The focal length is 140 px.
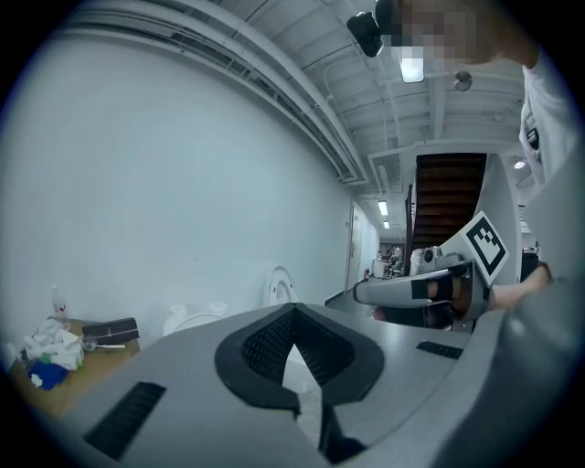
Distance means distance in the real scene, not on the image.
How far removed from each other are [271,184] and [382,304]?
1264 mm

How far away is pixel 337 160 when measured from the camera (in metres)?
1.985

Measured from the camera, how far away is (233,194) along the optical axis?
0.951 metres

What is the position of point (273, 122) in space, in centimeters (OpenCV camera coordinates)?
(-20.6, -117.9, 121.2)

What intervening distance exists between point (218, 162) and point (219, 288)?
898 mm

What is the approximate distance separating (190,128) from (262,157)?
63.6cm

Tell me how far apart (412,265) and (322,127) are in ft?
9.253

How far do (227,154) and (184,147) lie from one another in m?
0.311

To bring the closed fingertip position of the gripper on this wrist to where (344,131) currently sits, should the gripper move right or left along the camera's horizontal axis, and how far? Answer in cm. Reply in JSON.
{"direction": "right", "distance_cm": 56.9}

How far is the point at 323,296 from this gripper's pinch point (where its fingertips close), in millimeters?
2198

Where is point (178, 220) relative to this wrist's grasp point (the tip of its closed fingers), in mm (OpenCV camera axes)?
(-685, -135, 565)

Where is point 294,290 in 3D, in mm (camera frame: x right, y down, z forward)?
(14, 536, 1266)

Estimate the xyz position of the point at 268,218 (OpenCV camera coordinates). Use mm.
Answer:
(-223, -139, 1210)

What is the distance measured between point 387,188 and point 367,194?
0.610 m

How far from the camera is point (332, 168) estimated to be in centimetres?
222.7

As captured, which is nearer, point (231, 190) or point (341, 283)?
point (231, 190)

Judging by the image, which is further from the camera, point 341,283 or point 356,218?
point 356,218

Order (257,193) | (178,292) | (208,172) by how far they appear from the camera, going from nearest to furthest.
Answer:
(178,292) → (208,172) → (257,193)

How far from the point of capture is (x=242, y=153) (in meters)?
0.984

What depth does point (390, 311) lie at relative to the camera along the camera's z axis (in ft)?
0.436

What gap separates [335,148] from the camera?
1.614 m

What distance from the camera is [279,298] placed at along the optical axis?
116.4cm

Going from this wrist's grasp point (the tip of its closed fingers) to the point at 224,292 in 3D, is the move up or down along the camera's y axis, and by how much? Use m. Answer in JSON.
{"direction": "down", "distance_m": 0.365}

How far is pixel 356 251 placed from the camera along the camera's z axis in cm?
322.1

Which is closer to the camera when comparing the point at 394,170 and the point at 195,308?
the point at 195,308

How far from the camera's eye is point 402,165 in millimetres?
1790

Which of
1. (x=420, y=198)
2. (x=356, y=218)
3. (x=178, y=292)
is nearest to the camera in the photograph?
(x=178, y=292)
